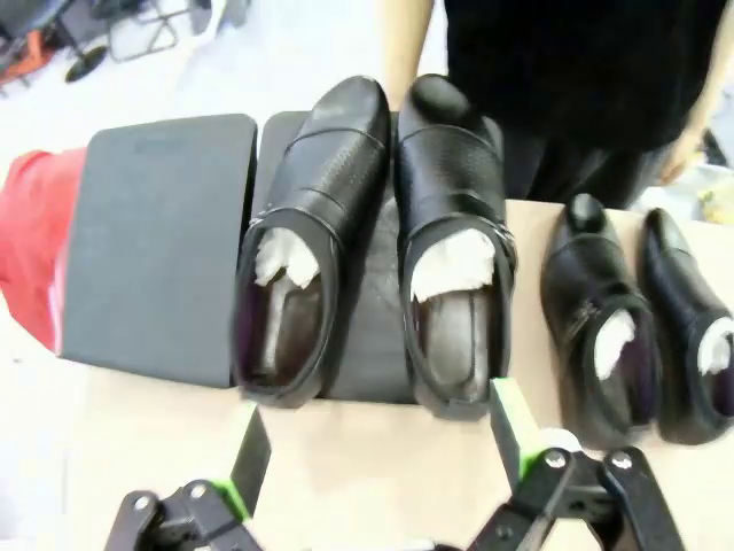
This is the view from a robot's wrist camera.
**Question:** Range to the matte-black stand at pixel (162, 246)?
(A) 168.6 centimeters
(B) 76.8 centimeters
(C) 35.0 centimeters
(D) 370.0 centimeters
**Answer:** C

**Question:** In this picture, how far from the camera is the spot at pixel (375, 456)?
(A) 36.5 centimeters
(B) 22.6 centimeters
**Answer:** A

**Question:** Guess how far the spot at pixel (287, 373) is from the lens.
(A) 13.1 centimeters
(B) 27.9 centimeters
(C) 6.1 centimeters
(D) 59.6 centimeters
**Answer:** B

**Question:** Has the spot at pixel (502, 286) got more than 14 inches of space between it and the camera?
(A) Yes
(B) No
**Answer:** B

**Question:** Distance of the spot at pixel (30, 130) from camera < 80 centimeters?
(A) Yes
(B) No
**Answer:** B

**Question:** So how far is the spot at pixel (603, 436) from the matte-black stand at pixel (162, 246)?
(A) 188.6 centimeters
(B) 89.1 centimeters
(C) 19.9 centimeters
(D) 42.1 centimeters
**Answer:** D

